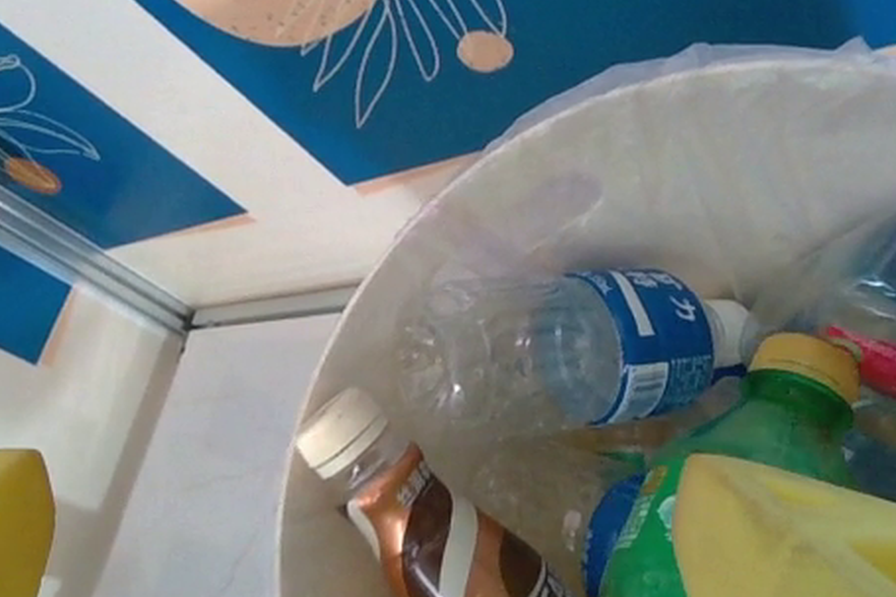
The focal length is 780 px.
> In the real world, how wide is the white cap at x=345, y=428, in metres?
roughly 0.021 m
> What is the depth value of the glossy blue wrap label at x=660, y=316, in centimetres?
roughly 30.7 cm
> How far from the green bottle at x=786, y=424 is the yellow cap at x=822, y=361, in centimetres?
roughly 2.6 cm
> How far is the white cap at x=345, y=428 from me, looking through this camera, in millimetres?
roughly 276 mm
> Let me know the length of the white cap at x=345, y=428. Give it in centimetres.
roughly 3.3 cm
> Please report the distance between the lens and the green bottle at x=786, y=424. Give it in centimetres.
roughly 24.3 cm
